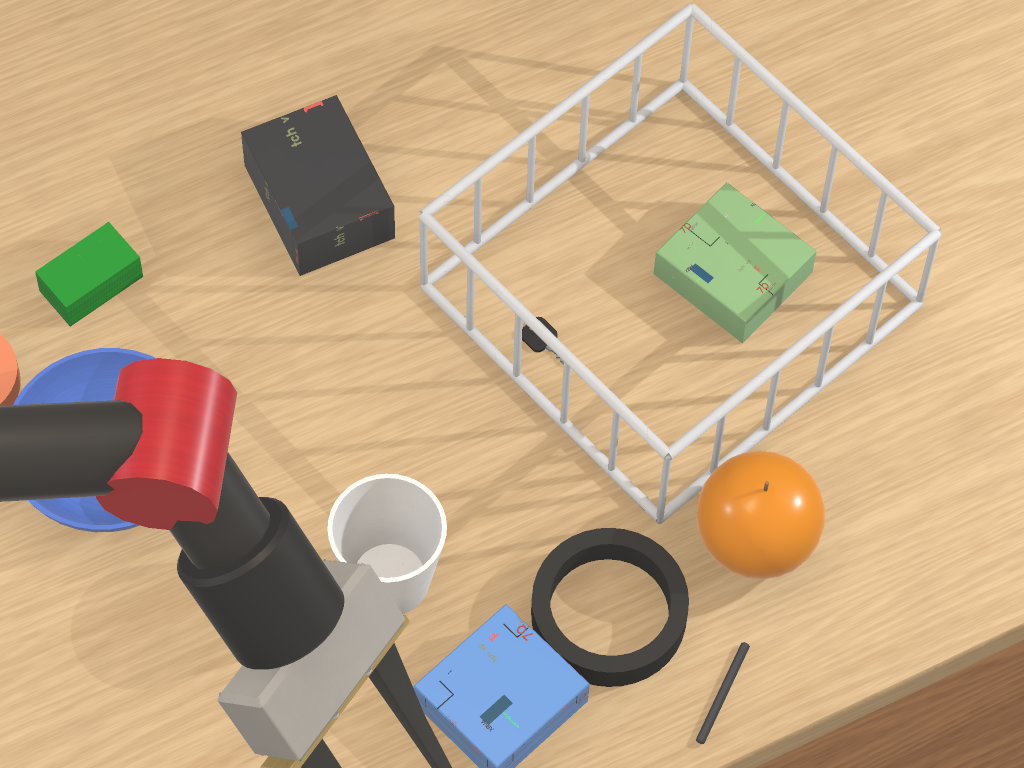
I need the actual distance from the cup at (390,533) to the box at (734,262), not the on-screen one.
29 centimeters
the roll of tape at (632,554), width
10 centimeters
What does the box at (734,262) measure across?
8 centimeters
